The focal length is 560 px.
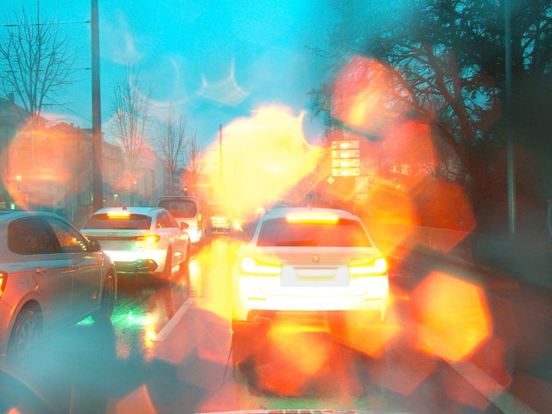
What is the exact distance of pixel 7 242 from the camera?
15.6ft

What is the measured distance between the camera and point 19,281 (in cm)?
466

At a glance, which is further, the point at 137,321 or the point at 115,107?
the point at 115,107

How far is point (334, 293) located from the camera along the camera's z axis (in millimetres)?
5870

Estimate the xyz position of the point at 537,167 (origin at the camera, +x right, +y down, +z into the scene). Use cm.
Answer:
(658, -96, 1393)

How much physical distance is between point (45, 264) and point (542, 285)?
812cm

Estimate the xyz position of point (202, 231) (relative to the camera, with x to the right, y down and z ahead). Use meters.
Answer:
(-2.45, 0.78, 18.58)

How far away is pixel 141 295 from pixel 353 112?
2143cm

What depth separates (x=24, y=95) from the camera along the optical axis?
13.9 m

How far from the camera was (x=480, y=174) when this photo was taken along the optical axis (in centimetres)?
1537

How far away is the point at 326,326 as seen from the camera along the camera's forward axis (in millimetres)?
5781

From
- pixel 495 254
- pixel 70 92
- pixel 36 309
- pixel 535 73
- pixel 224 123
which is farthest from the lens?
pixel 224 123

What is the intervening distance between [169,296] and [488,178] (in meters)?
9.96

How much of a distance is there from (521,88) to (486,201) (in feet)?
12.5

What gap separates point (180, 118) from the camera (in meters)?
34.2

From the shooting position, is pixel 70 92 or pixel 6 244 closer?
pixel 6 244

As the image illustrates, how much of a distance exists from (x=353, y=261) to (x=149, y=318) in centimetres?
572

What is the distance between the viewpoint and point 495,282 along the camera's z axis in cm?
1159

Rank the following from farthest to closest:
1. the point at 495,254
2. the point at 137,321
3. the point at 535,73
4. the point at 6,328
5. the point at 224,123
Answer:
the point at 224,123, the point at 535,73, the point at 495,254, the point at 137,321, the point at 6,328

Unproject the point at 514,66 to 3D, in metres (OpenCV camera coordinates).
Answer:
(5.25, -2.96, 12.19)

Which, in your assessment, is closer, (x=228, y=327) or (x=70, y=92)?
(x=228, y=327)

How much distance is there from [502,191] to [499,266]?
150 inches

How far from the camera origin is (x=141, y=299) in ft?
34.3
